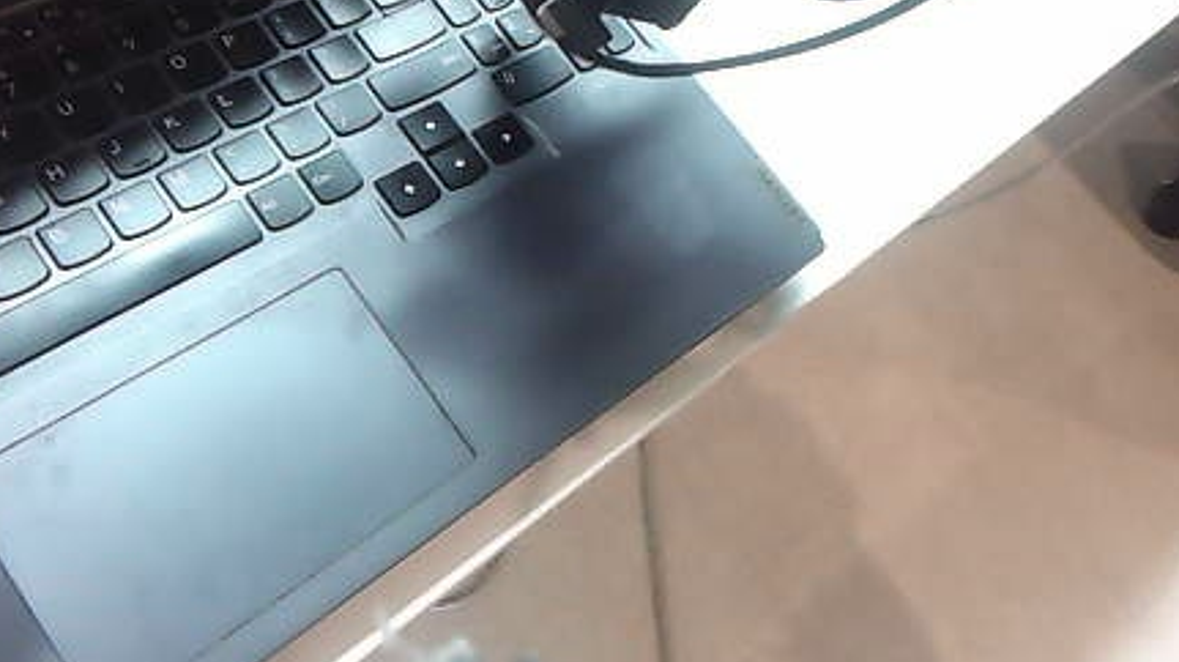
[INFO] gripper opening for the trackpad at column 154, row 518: 7.5 centimeters
